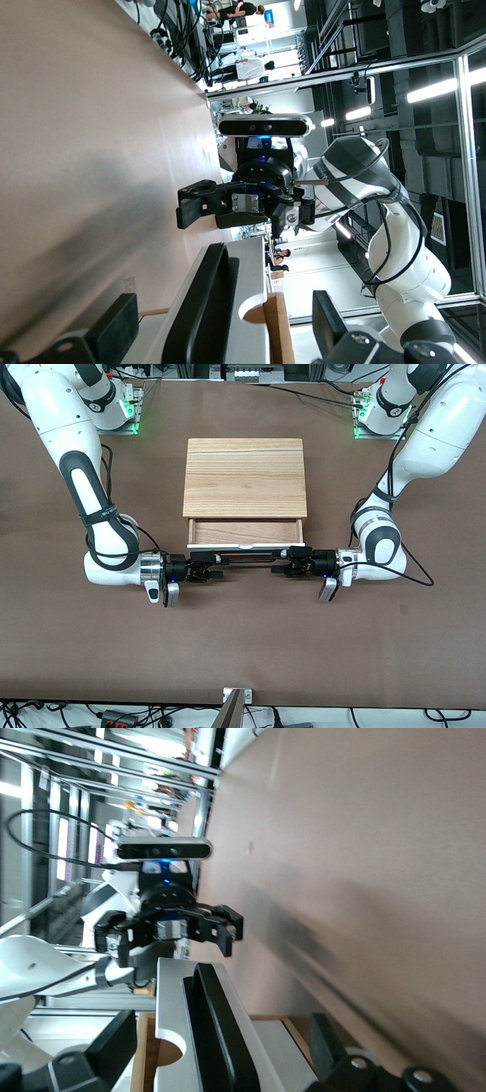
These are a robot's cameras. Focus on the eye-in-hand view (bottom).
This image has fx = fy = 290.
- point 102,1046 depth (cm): 11
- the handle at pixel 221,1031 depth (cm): 17
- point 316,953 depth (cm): 37
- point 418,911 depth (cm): 23
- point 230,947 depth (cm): 31
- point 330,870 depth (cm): 36
